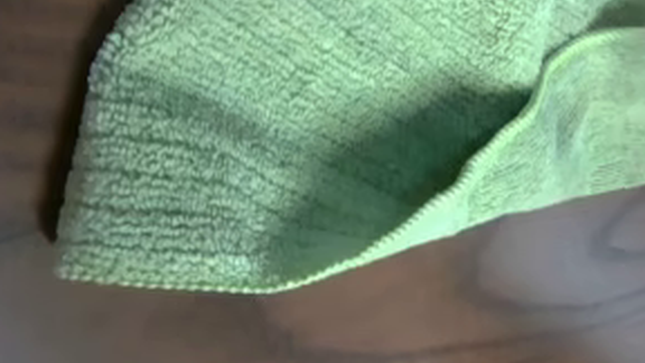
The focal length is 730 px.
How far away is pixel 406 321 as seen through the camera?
0.260 meters

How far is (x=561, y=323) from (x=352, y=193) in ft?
0.512

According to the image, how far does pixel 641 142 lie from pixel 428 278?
0.138 m

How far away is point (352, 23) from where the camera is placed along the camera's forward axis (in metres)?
0.212

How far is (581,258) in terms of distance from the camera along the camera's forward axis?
0.323 metres

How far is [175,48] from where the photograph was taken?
0.596ft

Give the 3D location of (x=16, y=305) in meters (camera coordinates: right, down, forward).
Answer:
(-0.069, 0.028, 0.176)

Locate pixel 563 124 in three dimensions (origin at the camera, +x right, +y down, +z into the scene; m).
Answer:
(0.096, -0.023, 0.282)

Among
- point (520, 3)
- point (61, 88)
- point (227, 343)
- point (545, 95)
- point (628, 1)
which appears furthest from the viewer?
point (628, 1)

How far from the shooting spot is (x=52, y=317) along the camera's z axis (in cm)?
18.2

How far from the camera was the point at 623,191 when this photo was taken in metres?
0.331

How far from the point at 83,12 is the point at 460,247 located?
0.157 metres

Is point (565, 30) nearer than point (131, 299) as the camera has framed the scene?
No

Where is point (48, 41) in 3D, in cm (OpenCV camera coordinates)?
(-5.9, -3.0, 16.5)

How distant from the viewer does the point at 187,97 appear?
18.7 cm

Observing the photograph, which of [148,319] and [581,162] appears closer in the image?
[148,319]

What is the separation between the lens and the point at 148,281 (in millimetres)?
193

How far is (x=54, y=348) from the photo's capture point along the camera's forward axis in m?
0.184

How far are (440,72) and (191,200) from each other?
92mm

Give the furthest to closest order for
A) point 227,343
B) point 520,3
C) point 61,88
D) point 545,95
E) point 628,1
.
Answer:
point 628,1
point 545,95
point 520,3
point 227,343
point 61,88

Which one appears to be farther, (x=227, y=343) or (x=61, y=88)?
(x=227, y=343)

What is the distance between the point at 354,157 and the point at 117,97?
0.245ft
